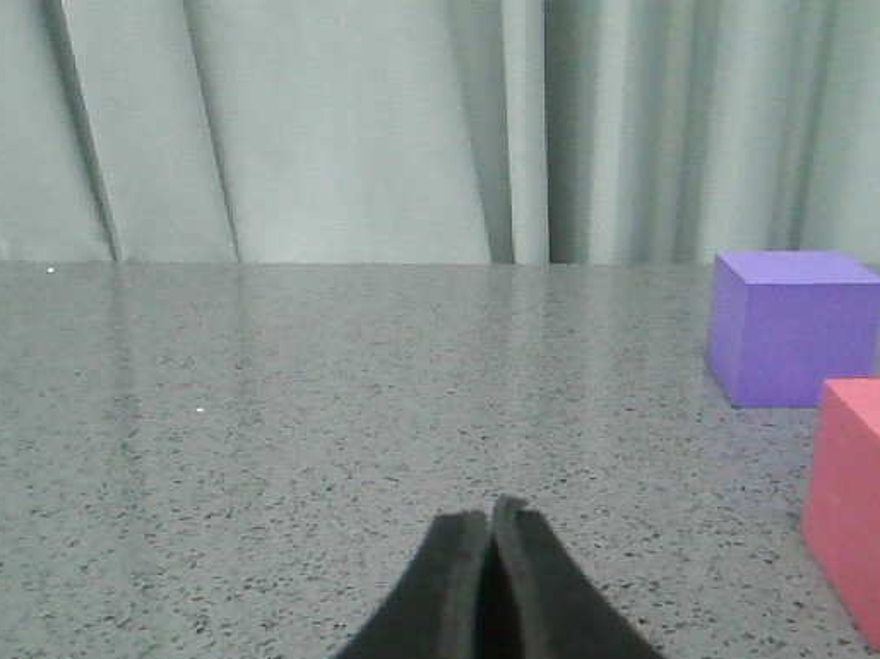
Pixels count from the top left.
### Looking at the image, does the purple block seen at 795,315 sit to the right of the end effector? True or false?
true

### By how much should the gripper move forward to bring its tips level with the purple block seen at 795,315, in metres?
Around 0.261 m forward.

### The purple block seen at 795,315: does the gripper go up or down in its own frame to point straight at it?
The gripper should go down.

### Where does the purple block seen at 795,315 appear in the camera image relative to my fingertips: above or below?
In the camera image, the purple block seen at 795,315 is above the fingertips.

